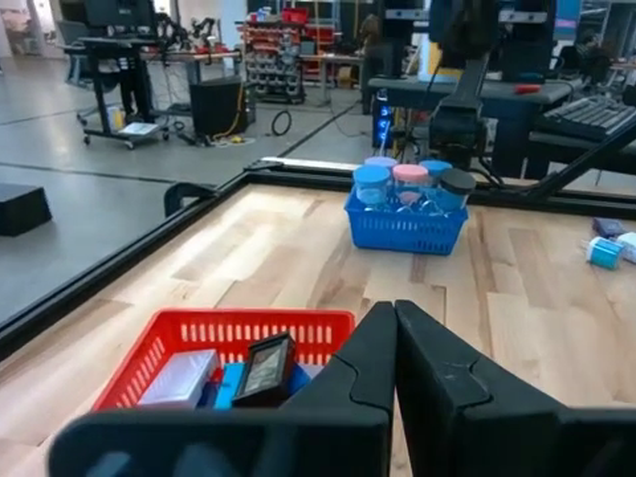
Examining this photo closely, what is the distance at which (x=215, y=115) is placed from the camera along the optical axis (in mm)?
4336

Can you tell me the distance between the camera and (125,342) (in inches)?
15.51

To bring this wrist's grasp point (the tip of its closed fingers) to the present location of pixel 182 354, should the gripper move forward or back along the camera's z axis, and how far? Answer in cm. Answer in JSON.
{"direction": "forward", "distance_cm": 22.1}

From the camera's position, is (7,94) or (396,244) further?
(7,94)

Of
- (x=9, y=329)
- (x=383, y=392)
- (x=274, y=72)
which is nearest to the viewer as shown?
(x=383, y=392)

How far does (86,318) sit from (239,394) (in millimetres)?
230

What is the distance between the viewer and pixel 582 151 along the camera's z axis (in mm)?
858

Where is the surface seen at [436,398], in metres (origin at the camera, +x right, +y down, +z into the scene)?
(0.019, 0.025, 0.067)

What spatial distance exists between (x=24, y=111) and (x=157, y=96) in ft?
5.15

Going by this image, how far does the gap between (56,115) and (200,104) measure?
2202 mm

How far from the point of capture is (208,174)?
11.398 feet

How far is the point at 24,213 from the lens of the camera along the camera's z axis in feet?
8.44

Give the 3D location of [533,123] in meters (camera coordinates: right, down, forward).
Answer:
(0.481, -0.256, 0.918)

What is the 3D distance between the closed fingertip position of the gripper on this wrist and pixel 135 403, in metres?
0.24

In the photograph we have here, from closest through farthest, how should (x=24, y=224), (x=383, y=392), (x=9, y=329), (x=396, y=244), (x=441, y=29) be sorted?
(x=383, y=392) < (x=9, y=329) < (x=441, y=29) < (x=396, y=244) < (x=24, y=224)

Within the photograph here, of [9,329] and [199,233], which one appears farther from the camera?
[199,233]

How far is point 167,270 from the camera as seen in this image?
20.04 inches

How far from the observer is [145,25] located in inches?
146.25

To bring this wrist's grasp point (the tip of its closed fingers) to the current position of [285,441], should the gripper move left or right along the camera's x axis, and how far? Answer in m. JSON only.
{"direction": "left", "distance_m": 0.022}

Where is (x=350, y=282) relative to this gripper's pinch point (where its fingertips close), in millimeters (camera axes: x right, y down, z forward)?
(18, 30, 372)

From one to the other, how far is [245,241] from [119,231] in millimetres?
2253

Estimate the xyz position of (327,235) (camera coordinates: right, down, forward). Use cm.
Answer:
(1.5, -0.4, 59.3)

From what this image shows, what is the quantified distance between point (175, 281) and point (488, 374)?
46.1 cm

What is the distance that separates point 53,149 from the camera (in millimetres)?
4103

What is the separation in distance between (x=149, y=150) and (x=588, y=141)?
3941mm

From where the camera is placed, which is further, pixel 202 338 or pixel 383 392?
pixel 202 338

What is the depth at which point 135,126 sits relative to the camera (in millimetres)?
4292
